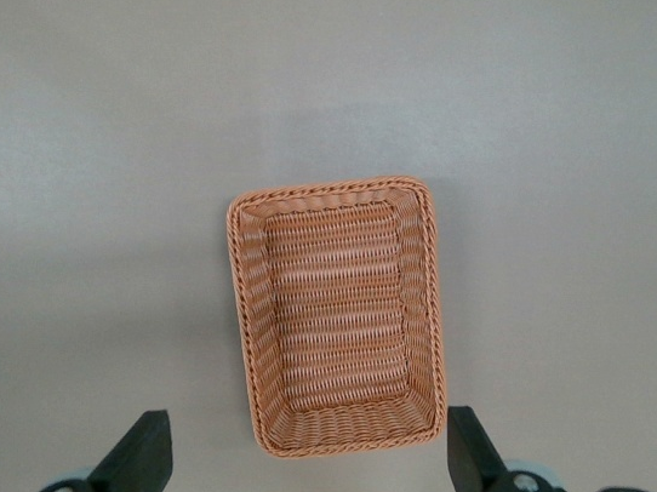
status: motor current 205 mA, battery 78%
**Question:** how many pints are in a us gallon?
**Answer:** there are 8 pints in a us gallon.

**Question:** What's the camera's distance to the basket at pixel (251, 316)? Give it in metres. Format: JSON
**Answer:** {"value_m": 0.585}

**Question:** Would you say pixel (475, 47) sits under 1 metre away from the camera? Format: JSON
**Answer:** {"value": true}

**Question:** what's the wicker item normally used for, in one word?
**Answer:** storage

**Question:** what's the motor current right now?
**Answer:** 205 mA

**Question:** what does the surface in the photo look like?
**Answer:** it's a plain, smooth grey surface with a slight sheen.

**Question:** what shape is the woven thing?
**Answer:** rectangular with rounded corners

